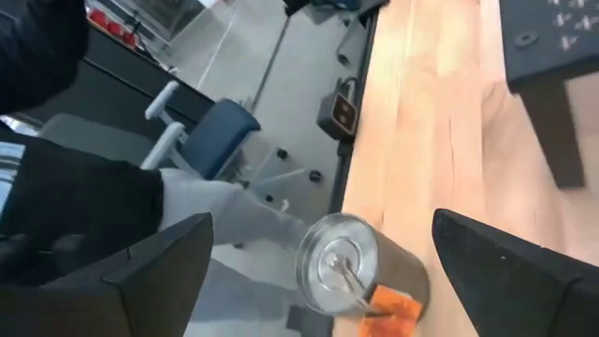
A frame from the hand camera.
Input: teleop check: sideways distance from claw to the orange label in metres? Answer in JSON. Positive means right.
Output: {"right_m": 0.067}
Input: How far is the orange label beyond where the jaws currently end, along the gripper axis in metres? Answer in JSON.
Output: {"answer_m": 0.068}
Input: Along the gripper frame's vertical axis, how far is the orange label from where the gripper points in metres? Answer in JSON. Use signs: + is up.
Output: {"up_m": -0.111}
